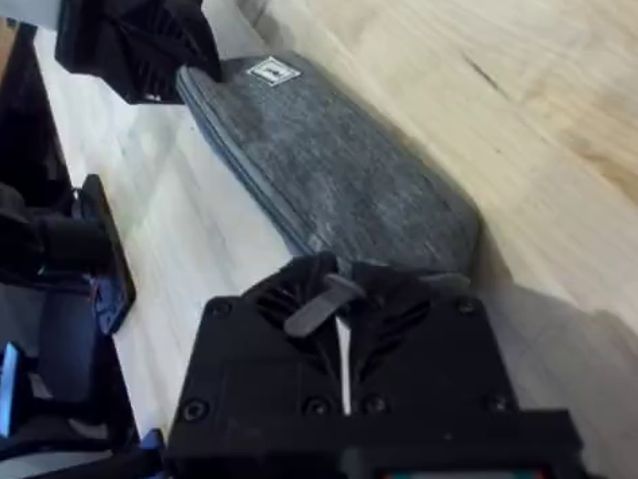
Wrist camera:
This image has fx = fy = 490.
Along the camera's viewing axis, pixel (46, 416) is 1522 mm out.
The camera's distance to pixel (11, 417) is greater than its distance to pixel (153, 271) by 816 mm.
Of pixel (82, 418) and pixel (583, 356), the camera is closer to pixel (583, 356).
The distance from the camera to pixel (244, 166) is 254 mm.
